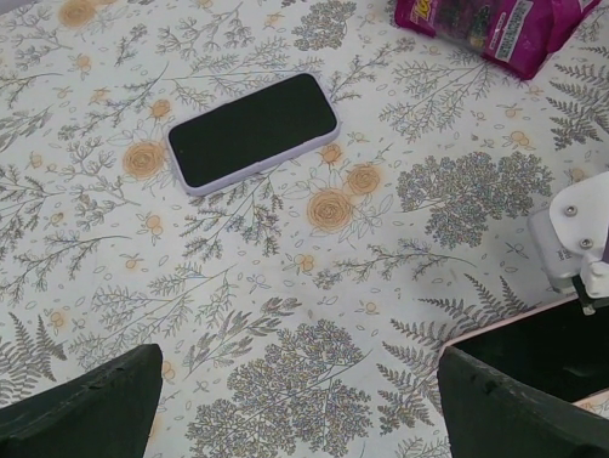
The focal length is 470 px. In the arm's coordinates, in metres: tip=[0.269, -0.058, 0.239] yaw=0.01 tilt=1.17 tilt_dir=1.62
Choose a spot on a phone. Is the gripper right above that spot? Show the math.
Phone: pixel (289, 118)
Spot straight below the gripper: (326, 409)
Offset right in the image ≈ -0.030 m
Offset up in the image ≈ 0.254 m
Image right, in the arm's axes = (cos(yaw), sin(yaw)) = (cos(0.01), sin(0.01)) = (1.000, 0.010)
Image up, in the arm's axes = (-sin(yaw), cos(yaw)) = (-0.010, 1.000)
Move = offset right * image right + offset up * image up = -0.030 * (1.000, 0.010) + 0.254 * (-0.010, 1.000) = (-0.033, 0.254) m
New position = tip + move = (0.269, -0.058) + (-0.033, 0.254) = (0.236, 0.196) m
Length of the move = sqrt((-0.033)^2 + 0.254^2) = 0.256 m
Lined up (within 0.02 m)? 0.256 >= 0.02, so no
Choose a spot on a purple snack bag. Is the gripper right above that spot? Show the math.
Purple snack bag: pixel (514, 33)
Spot straight below the gripper: (326, 409)
Offset right in the image ≈ 0.165 m
Offset up in the image ≈ 0.305 m
Image right, in the arm's axes = (cos(yaw), sin(yaw)) = (cos(0.01), sin(0.01)) = (1.000, 0.010)
Image up, in the arm's axes = (-sin(yaw), cos(yaw)) = (-0.010, 1.000)
Move = offset right * image right + offset up * image up = 0.165 * (1.000, 0.010) + 0.305 * (-0.010, 1.000) = (0.162, 0.307) m
New position = tip + move = (0.269, -0.058) + (0.162, 0.307) = (0.431, 0.249) m
Length of the move = sqrt(0.162^2 + 0.307^2) = 0.347 m
Lined up (within 0.02 m)? 0.347 >= 0.02, so no
